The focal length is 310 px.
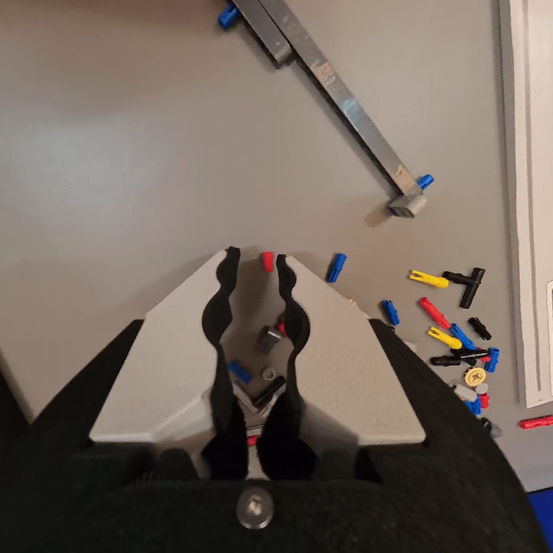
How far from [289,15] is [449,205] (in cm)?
11.6

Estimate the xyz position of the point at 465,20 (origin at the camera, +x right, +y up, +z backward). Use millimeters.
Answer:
(84, 114, -151)

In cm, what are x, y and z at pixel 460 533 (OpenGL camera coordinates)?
(2.7, -3.8, -4.7)

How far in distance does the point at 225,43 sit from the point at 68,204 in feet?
0.34

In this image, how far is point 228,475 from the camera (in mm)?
190

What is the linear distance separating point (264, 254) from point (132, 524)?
128 millimetres

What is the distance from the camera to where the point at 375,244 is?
17.1cm

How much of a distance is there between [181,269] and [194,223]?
0.081 ft

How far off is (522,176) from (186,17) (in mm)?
175

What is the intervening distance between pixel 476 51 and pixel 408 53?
0.03 m

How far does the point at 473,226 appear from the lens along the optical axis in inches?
6.92

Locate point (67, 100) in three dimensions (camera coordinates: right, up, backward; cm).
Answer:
(-9.2, 7.7, -13.7)

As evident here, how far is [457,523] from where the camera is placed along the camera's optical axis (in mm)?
50

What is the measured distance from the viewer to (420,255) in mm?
176

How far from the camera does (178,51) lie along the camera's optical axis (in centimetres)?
13.9

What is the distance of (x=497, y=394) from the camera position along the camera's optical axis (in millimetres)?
206

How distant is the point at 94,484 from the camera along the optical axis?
53 millimetres

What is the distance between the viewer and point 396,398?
2.82 inches
